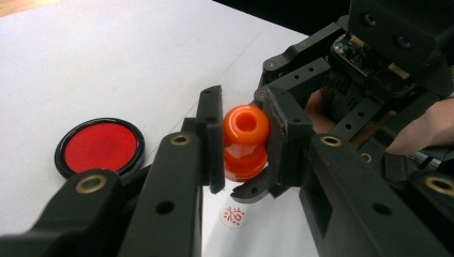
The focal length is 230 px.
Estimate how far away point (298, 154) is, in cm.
8.6
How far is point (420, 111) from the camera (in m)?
0.117
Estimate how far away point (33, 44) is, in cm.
28.5
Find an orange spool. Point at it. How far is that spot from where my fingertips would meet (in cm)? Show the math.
Where the fingertips would meet: pixel (237, 118), depth ≈ 10.8 cm
Orange spool: pixel (246, 125), depth ≈ 10.5 cm
Forward = object depth - fingertip depth = 10.5 - 10.8 = -0.3 cm
Right of the fingertips ≈ 0.4 cm
Down from the fingertips ≈ 0.3 cm
Total distance = sqrt(forward^2 + right^2 + down^2) = sqrt((-0.3)^2 + 0.4^2 + 0.3^2) = 0.6 cm
